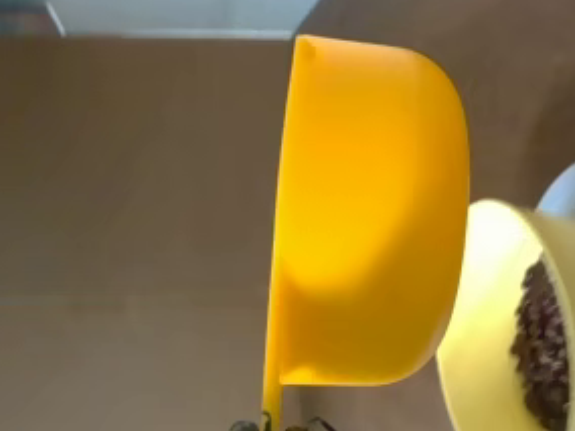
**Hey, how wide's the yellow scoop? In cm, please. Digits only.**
2.8

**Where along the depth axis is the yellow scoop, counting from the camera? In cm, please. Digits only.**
9.4

